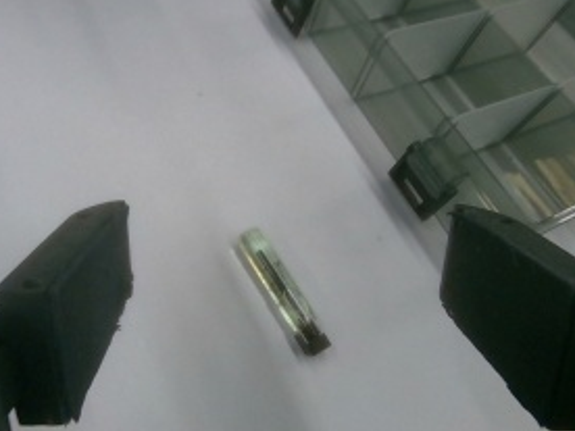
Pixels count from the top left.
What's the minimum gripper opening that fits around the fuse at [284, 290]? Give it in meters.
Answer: 0.013 meters.
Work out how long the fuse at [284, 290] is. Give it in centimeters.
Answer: 5.2 centimeters.
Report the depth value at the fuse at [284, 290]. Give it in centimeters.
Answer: 16.9 centimeters.
